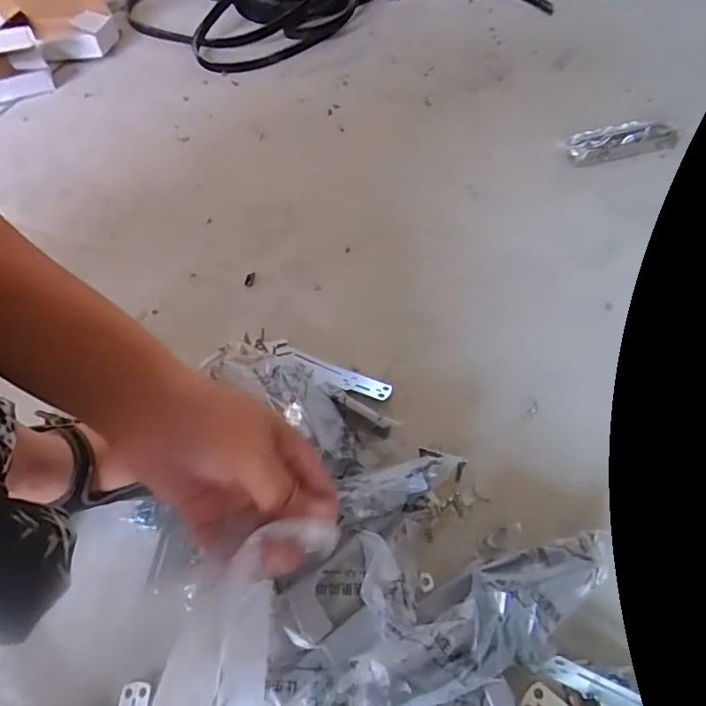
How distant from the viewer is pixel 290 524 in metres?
0.259

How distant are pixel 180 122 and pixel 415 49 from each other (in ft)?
1.472

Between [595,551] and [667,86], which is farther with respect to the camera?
[667,86]

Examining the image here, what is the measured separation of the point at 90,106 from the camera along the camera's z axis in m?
0.901

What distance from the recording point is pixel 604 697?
14.02 inches

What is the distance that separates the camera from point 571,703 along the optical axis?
1.197ft

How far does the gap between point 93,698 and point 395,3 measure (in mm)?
1268

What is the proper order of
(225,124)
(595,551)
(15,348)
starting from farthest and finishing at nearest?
(225,124) → (595,551) → (15,348)

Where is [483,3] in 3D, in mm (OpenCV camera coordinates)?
(263, -703, 1063)

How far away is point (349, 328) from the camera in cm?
57.5

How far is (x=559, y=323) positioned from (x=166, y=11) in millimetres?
1169

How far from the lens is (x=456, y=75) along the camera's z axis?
0.913 metres

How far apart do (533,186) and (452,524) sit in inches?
19.88

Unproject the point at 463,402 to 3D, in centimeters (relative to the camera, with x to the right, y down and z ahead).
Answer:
(10.9, 4.9, 52.0)

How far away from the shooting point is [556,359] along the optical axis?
1.836 feet

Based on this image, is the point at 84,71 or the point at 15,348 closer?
the point at 15,348

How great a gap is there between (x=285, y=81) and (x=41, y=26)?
49.7 centimetres

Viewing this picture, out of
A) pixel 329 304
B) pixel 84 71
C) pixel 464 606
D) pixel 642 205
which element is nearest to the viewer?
pixel 464 606

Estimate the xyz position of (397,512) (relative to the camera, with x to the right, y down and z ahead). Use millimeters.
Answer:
(35, 125, 412)

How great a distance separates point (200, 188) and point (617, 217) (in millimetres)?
568

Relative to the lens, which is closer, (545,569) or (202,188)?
(545,569)

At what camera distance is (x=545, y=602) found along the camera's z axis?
36.3cm

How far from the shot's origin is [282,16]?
1.043 m
